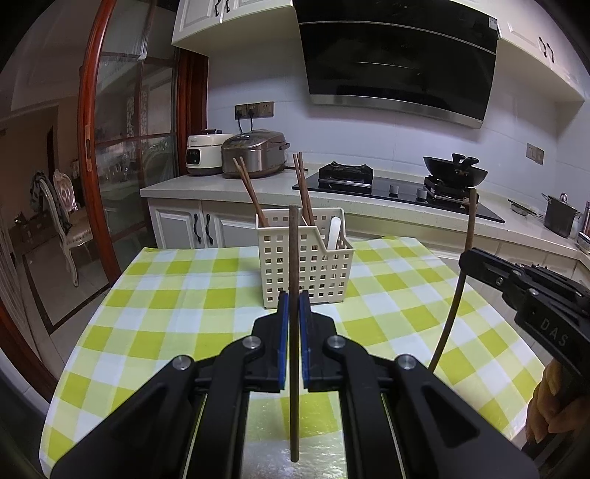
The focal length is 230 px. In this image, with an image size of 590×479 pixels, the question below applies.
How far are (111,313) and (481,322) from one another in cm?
70.1

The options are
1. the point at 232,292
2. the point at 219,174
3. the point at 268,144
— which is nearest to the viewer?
the point at 232,292

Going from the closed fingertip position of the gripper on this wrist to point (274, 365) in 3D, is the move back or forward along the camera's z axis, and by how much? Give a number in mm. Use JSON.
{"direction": "back", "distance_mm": 61}

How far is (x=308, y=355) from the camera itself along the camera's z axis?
0.074 meters

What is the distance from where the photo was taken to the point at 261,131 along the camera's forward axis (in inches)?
38.61

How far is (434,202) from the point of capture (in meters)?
0.676

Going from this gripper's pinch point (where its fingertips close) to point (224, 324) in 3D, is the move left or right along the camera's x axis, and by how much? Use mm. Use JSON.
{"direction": "left", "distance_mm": 111}

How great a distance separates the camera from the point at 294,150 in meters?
1.216

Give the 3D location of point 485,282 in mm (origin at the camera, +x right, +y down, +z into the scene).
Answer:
(131, 27, 113)

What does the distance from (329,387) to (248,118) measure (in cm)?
142.0

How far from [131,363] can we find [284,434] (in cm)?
23.3

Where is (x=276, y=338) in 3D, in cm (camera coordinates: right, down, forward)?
(-0.7, 3.6, 8.2)

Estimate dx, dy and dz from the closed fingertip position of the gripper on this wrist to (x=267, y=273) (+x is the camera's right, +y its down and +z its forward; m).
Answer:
(-0.040, 0.011, 0.206)

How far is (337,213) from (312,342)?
1.089 feet

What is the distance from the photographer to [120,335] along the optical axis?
0.894 feet

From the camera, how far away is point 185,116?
120.1cm

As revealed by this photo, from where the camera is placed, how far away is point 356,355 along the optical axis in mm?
69

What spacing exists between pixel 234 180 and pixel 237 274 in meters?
0.610

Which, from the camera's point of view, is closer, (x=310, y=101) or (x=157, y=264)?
(x=157, y=264)

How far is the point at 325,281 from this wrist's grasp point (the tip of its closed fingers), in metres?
0.235

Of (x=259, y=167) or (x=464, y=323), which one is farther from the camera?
(x=259, y=167)

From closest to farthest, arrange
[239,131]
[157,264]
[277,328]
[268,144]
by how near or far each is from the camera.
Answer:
[277,328], [157,264], [268,144], [239,131]

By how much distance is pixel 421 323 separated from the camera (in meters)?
0.326

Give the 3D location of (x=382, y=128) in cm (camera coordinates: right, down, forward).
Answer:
(45.8, -59.6, 101.3)

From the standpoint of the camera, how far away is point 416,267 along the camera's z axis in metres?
0.490

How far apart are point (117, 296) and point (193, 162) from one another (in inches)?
35.13

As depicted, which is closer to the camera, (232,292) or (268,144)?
(232,292)
